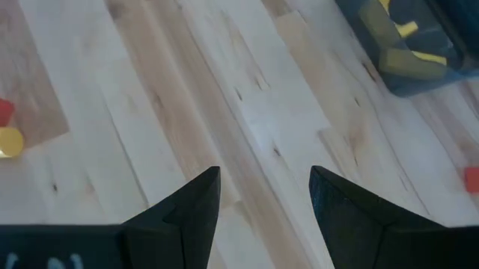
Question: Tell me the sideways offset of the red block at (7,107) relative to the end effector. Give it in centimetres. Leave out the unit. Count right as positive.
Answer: -25.5

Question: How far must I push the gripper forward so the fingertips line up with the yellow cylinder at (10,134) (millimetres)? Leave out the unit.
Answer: 126

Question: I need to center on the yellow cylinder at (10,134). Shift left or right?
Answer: left

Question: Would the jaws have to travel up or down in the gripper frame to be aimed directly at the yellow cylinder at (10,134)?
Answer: down

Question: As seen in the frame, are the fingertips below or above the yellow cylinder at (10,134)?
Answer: below

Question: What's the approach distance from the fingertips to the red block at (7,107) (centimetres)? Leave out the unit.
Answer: 14.7

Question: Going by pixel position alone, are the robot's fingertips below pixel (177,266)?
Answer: no

